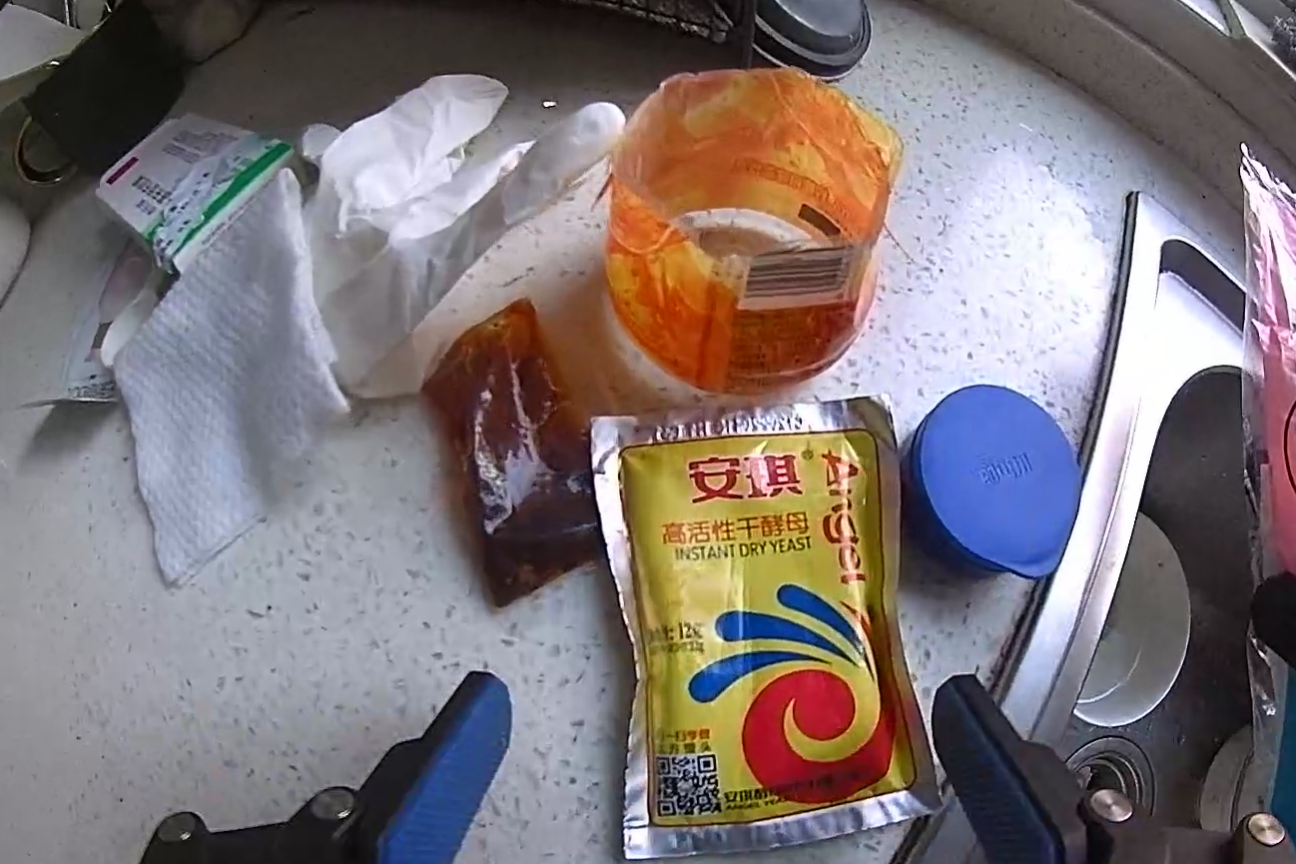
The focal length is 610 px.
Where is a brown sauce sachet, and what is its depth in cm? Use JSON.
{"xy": [518, 477], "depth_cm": 13.0}
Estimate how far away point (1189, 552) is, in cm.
24.4
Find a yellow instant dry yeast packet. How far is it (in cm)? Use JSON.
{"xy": [758, 597], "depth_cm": 12.3}
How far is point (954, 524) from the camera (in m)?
0.12
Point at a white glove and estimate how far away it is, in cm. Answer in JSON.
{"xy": [428, 178], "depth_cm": 14.4}
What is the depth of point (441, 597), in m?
0.12
